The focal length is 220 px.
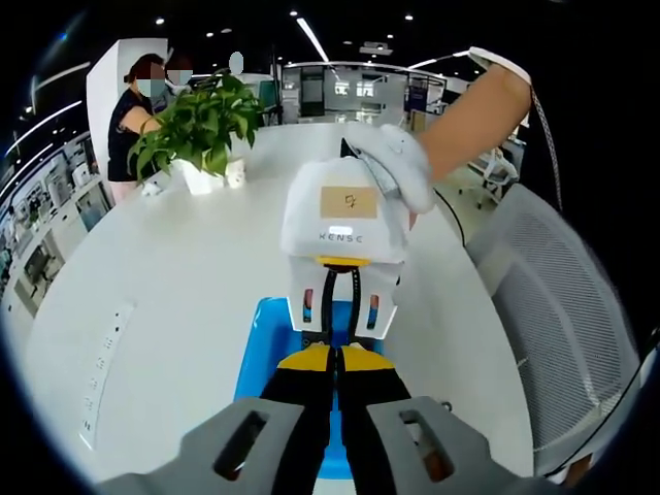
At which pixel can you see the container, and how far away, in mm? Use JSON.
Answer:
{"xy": [258, 350], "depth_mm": 187}

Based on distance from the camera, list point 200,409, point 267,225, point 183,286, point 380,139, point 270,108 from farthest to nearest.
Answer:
point 270,108, point 267,225, point 183,286, point 200,409, point 380,139

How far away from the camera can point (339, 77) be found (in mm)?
4437

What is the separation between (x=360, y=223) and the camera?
93mm

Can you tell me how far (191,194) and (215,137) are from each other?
0.712 ft

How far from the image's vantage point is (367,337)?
0.154 metres

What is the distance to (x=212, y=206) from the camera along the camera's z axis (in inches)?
18.54

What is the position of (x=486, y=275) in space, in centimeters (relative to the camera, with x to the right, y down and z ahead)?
(27.6, 5.0, 32.3)

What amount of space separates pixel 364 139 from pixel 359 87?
242.10 inches

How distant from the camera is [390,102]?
470.9cm

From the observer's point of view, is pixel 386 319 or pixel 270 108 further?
pixel 270 108

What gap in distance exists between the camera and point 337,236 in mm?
94

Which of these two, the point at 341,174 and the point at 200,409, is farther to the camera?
the point at 200,409

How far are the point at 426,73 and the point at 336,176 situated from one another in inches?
257.73

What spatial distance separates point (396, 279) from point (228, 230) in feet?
1.161

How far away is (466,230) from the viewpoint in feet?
5.386

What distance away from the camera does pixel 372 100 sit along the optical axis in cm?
474.0

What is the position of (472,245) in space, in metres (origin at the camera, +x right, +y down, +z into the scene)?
(0.262, -0.004, 0.351)
